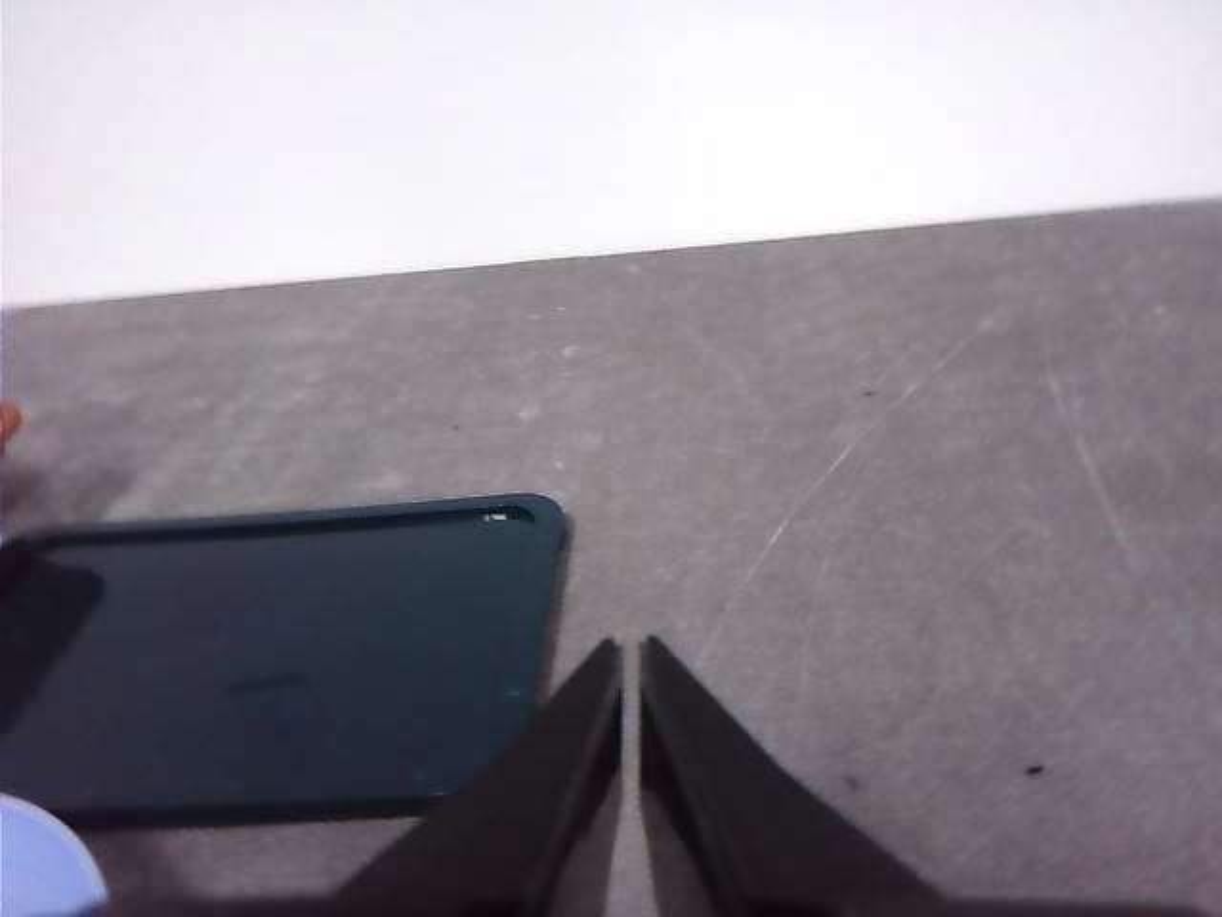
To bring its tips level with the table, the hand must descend 5.2 in.
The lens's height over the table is 8.7 in.
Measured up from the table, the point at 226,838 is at 0.0 in.
